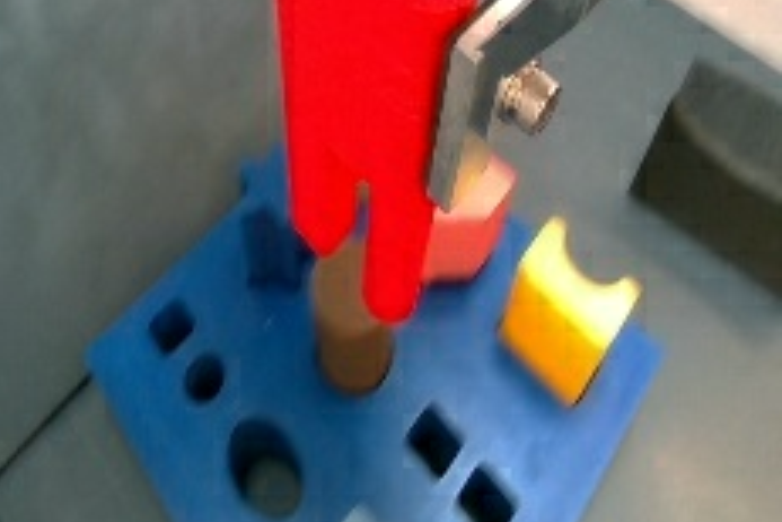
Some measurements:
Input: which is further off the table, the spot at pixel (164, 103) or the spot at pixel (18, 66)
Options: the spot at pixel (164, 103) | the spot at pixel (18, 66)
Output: the spot at pixel (18, 66)
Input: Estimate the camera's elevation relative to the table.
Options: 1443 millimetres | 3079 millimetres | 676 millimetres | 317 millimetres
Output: 317 millimetres
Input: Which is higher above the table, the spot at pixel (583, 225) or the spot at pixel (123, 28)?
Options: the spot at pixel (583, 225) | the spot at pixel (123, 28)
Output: the spot at pixel (123, 28)
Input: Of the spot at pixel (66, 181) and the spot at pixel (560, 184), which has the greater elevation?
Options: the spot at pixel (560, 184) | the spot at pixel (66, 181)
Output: the spot at pixel (66, 181)
